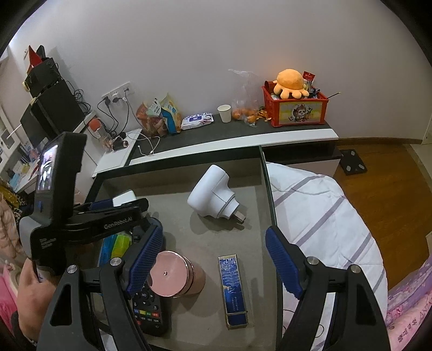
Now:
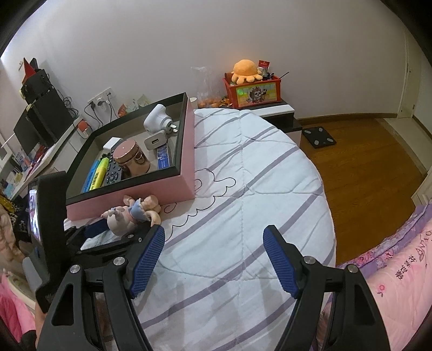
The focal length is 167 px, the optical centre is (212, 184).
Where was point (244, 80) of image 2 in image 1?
[289, 94]
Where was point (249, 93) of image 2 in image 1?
[292, 110]
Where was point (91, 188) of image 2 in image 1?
hidden
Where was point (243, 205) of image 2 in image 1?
out of view
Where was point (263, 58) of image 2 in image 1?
[309, 70]
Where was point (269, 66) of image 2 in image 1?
[313, 80]
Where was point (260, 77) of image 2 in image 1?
[307, 93]
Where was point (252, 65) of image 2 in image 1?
[299, 77]
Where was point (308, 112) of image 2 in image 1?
[343, 133]
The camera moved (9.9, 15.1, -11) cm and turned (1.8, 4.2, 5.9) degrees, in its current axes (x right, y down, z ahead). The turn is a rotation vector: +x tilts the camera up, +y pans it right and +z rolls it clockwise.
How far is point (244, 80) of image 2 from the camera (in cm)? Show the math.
Match in image 1: (289, 94)
Lens distortion: too large to triangulate
Estimated depth ≈ 81.8 cm
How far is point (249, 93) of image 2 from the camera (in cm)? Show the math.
Match in image 1: (292, 110)
Lens distortion: too large to triangulate
Estimated depth ≈ 86.6 cm
